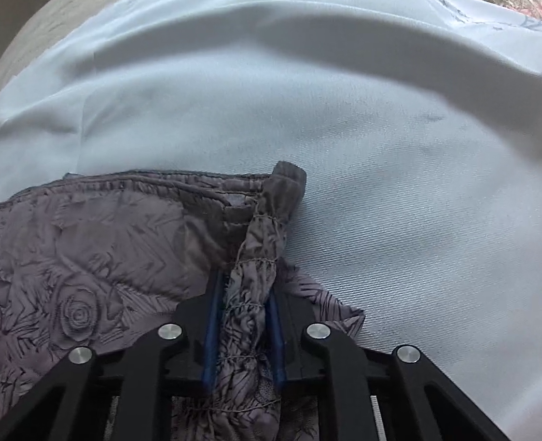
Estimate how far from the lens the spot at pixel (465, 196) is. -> Approx. 4.3 in
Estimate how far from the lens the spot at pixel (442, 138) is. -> Approx. 4.7 in
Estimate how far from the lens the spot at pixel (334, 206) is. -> Approx. 4.9 in
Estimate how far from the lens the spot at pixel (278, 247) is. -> Approx. 4.2 in
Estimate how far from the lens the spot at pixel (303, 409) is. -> Approx. 3.5 in
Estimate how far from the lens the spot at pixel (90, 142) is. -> Approx. 7.1 in
